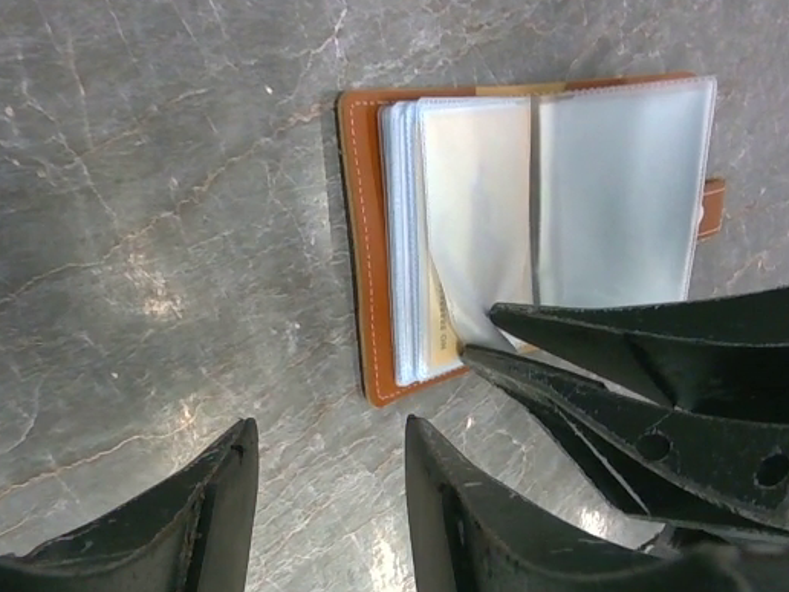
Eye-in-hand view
tool tip to the card holder seen at (x=369, y=250):
7 cm
